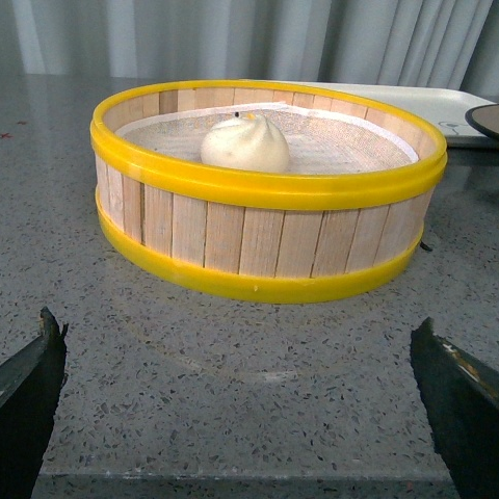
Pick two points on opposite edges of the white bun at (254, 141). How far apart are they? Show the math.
Actual size ≈ 5.3 cm
Opposite edges: (205, 137), (288, 145)
Size in pixels = √((288 - 205)² + (145 - 137)²) = 83 px
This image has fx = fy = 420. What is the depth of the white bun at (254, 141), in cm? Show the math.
Depth = focal length · actual size / size in pixels = 420 · 5.3 / 83 = 26.8 cm
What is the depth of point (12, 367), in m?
0.081
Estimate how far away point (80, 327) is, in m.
0.187
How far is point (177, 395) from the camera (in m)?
0.158
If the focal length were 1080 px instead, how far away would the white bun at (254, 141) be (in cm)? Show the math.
Depth = focal length · actual size / size in pixels = 1080 · 5.3 / 83 = 69.0 cm
